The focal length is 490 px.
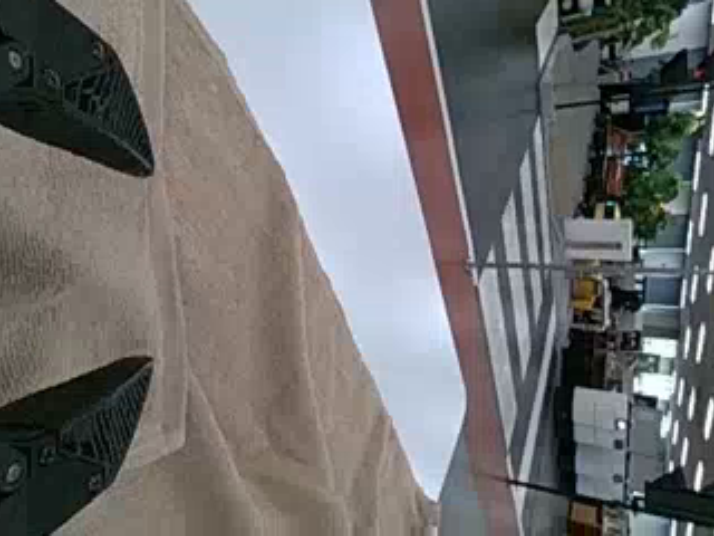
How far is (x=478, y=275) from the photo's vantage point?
3.86m

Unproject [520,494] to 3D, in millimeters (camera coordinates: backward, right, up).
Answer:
(-5587, 1858, -2580)

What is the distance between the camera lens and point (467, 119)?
11.712 feet

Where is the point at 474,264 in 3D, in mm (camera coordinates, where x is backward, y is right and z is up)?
(-3564, 844, 25)

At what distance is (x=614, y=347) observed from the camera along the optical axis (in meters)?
9.16

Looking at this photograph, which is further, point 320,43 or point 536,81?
point 536,81

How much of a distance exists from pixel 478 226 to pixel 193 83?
377.2cm

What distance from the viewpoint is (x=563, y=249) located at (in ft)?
24.11

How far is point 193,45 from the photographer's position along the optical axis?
28.7 cm

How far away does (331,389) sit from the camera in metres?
0.44

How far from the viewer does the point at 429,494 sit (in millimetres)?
678

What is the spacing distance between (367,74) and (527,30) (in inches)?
226.62

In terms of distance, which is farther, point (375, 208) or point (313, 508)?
point (375, 208)

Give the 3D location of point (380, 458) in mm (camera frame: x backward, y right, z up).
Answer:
(-512, 24, -201)

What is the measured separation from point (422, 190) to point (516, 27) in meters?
3.12

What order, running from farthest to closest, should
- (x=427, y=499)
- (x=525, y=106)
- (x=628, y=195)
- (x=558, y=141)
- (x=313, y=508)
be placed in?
1. (x=628, y=195)
2. (x=558, y=141)
3. (x=525, y=106)
4. (x=427, y=499)
5. (x=313, y=508)

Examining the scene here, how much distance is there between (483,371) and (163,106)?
418.2 centimetres

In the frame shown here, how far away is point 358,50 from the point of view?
46.6 centimetres

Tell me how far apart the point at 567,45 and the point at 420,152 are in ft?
20.04

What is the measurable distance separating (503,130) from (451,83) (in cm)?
140.6

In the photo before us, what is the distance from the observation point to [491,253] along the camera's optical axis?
4.21 m

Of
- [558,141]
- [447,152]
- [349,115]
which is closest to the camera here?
[349,115]

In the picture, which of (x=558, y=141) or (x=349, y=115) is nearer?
(x=349, y=115)
